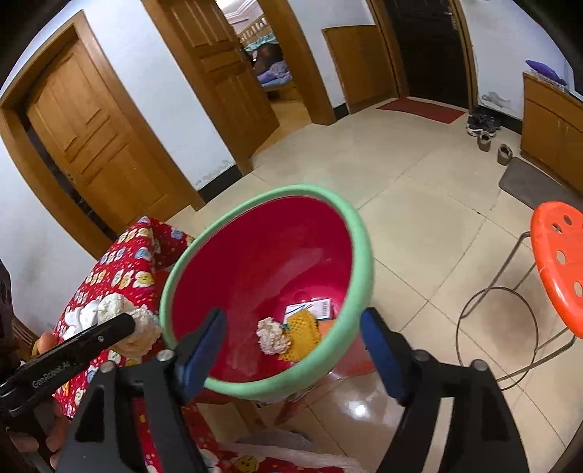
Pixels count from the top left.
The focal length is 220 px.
> What length does the smaller paper wad have? (in inches) Number only.
3
> what depth is the smaller paper wad at
(in inches) Number only.
15
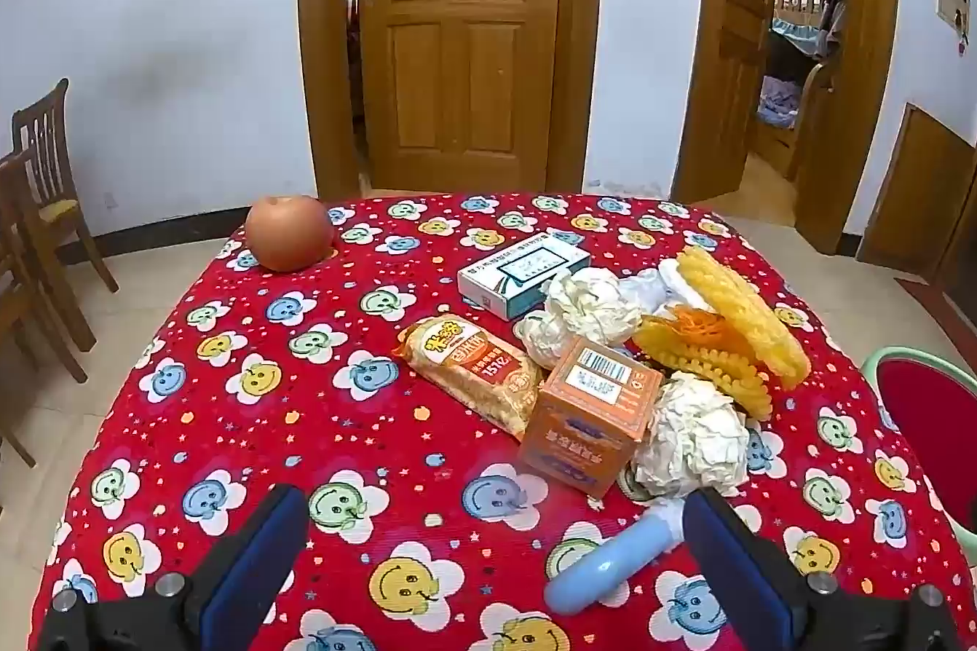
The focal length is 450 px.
> what depth is the orange carton at
(in inches) Number only.
7
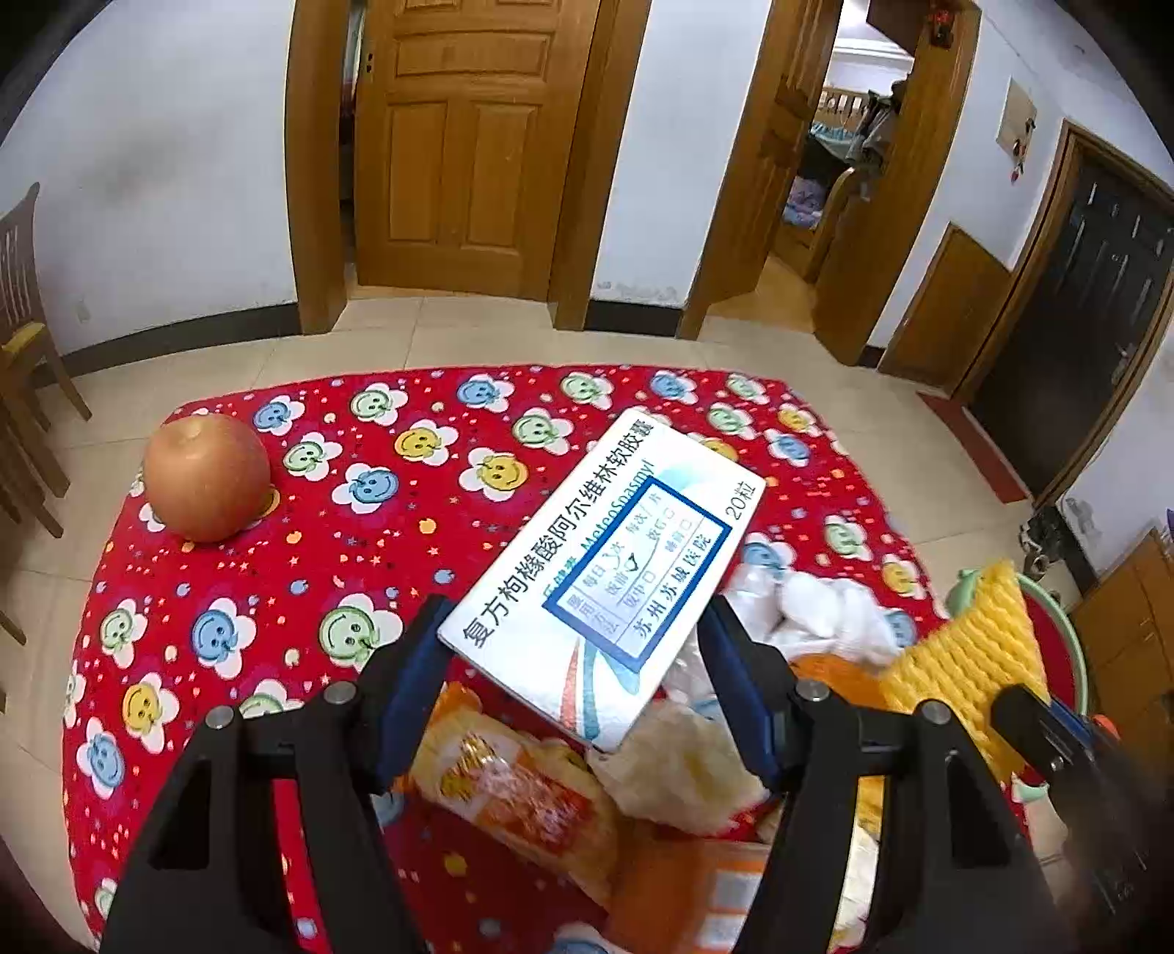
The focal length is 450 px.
> what depth is the white medicine box at
(in inches) Number only.
4
